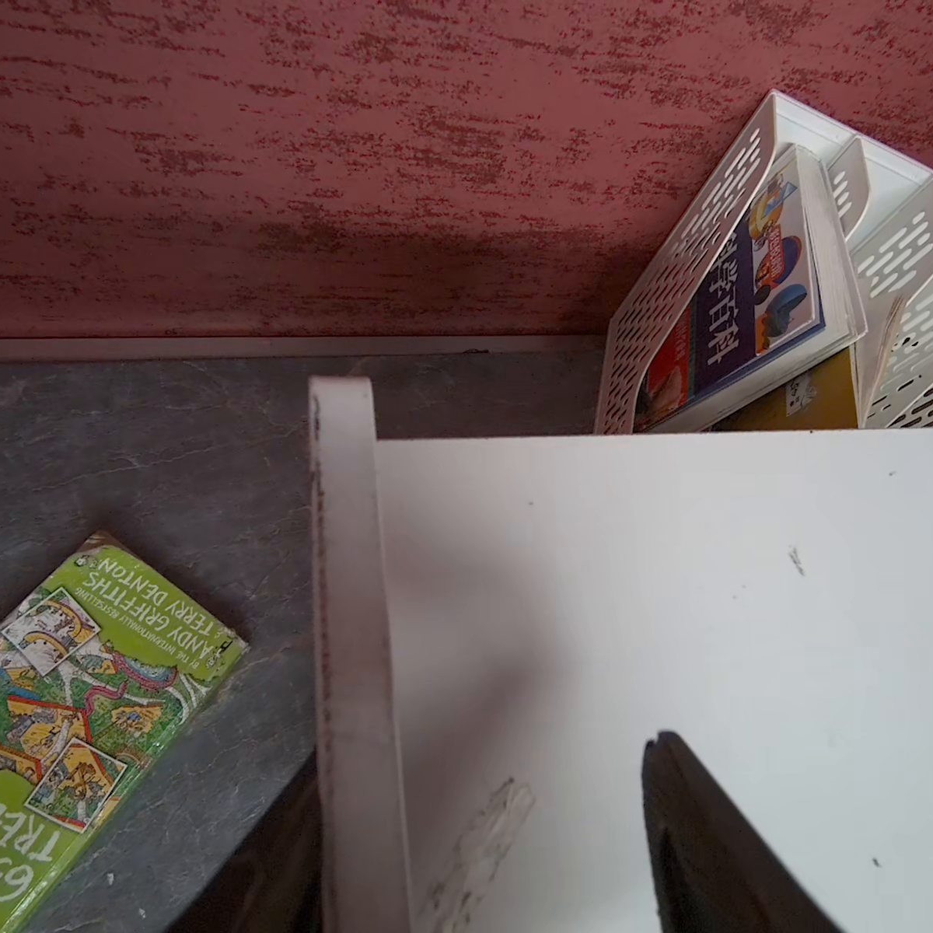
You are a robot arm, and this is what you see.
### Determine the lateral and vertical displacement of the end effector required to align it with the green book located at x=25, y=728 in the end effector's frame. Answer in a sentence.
Shift 0.298 metres left and 0.198 metres down.

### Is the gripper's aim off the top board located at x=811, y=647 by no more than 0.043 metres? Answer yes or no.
No

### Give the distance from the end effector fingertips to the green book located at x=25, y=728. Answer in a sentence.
The green book located at x=25, y=728 is 0.392 metres away.

